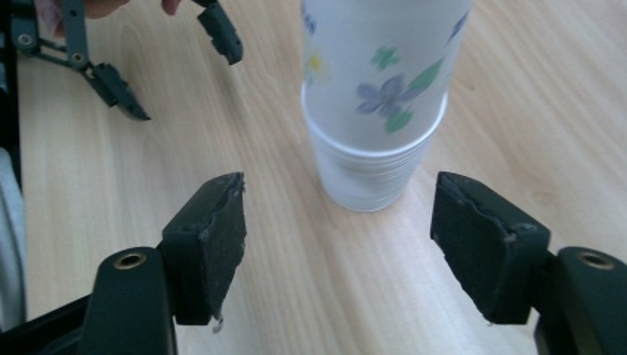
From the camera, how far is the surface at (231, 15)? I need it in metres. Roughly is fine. 0.34 metres
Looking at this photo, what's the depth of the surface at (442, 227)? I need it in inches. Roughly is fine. 4 inches
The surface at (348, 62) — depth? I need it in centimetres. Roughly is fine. 12 centimetres
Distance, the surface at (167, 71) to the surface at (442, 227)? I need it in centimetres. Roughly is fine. 32 centimetres
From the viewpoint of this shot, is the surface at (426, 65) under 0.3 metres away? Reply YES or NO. YES
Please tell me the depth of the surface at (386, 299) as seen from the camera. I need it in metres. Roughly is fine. 0.23 metres
